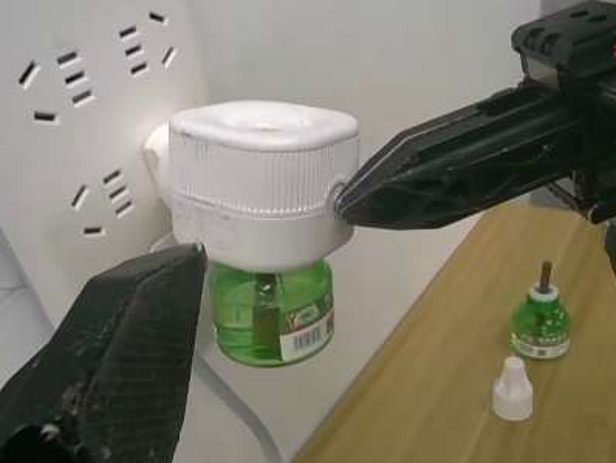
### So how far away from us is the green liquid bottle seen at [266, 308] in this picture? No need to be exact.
0.18 m.

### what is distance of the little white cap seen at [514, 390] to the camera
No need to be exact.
0.39 m.

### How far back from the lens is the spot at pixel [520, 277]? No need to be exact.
0.54 m.

